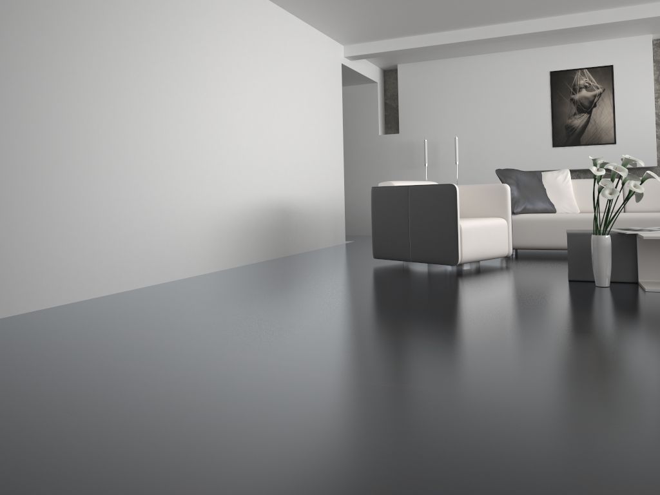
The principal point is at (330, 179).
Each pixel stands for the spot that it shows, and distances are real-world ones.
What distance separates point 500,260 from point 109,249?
10.5 ft

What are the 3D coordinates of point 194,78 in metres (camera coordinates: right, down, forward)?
(-1.05, -0.78, 4.39)

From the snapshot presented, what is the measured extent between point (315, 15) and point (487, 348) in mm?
4606

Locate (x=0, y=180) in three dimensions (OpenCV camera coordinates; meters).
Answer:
(-1.68, 0.00, 2.90)

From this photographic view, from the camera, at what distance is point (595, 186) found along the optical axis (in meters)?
5.58

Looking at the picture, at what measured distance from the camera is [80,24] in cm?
339

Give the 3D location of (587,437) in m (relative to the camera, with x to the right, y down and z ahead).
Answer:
(0.60, 0.61, 1.33)

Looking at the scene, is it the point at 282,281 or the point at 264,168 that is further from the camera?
the point at 264,168

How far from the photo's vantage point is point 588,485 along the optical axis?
1.12m

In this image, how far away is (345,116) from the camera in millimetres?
8633

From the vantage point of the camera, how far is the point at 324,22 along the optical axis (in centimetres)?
623

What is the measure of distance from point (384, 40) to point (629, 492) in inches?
250

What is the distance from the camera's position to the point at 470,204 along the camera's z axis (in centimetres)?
492

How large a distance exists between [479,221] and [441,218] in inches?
13.1

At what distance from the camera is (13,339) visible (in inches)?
95.4

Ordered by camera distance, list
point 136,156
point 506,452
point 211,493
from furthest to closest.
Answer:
point 136,156 → point 506,452 → point 211,493

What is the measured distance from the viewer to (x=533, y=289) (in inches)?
133

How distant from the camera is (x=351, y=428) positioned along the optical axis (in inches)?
55.7

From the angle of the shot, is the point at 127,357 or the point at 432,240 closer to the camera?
the point at 127,357

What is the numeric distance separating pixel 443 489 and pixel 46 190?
9.08ft

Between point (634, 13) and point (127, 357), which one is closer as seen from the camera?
point (127, 357)

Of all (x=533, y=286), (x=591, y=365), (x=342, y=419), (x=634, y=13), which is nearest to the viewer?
(x=342, y=419)

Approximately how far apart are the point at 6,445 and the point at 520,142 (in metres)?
7.15
